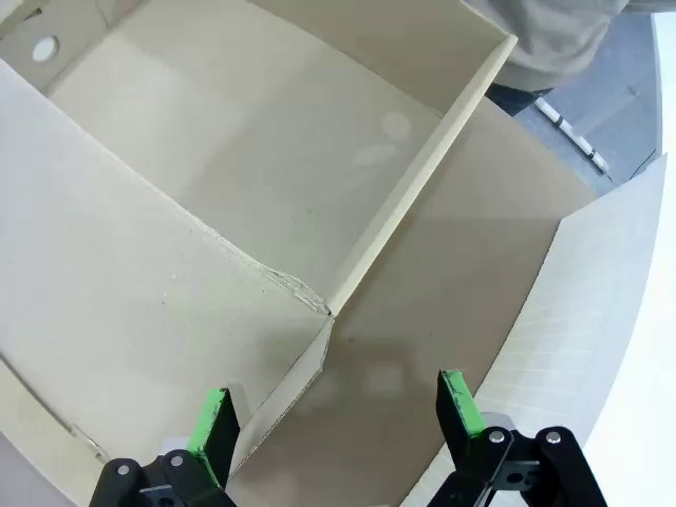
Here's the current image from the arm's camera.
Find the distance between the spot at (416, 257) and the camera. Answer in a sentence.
The camera is separated from the spot at (416, 257) by 28.3 centimetres.

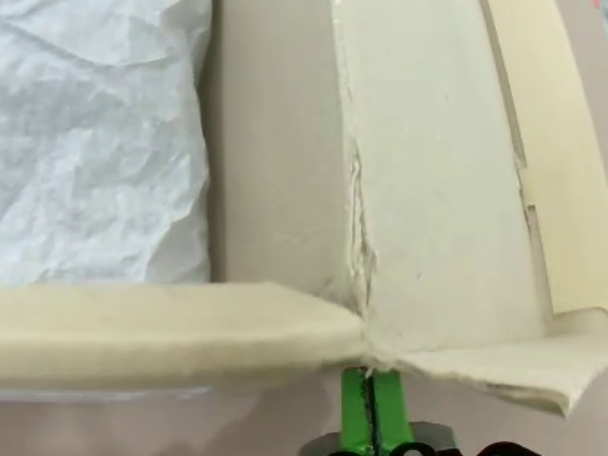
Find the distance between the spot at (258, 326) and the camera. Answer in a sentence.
The camera is separated from the spot at (258, 326) by 7.2 centimetres.

